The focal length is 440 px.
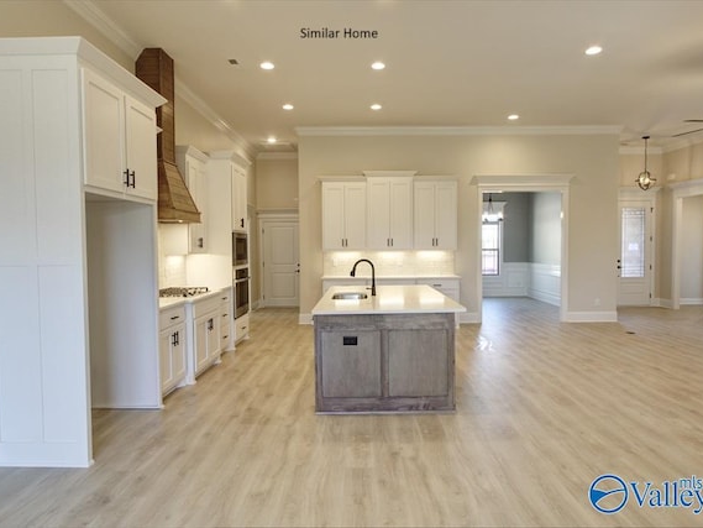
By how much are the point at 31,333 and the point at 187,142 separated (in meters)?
3.66

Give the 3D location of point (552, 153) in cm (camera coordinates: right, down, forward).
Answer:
(361, -197, 798)

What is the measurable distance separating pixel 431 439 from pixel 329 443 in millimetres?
759

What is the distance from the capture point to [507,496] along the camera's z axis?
99.7 inches

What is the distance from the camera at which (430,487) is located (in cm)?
262

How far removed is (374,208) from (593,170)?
4.02 metres

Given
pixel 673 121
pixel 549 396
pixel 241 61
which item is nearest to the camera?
pixel 549 396

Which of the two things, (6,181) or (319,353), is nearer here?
(6,181)

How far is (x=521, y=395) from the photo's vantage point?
4.22 metres

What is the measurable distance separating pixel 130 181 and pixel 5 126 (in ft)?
2.67

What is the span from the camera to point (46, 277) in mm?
2831

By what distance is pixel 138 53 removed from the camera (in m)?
4.61

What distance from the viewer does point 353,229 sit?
25.0 ft

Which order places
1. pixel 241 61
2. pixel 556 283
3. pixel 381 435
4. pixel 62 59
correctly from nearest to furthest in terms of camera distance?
1. pixel 62 59
2. pixel 381 435
3. pixel 241 61
4. pixel 556 283

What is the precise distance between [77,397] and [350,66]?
4.27 m

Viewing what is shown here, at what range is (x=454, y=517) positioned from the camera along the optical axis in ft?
7.64

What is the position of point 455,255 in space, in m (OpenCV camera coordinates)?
(1.87, -0.15, 7.98)

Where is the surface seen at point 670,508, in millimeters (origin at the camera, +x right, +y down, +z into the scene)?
(1746, 1341, 2449)

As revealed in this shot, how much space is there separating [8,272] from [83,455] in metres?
1.29

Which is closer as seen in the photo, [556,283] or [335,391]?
[335,391]

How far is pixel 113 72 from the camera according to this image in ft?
10.3

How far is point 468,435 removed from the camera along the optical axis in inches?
131

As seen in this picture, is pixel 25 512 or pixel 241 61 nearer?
pixel 25 512
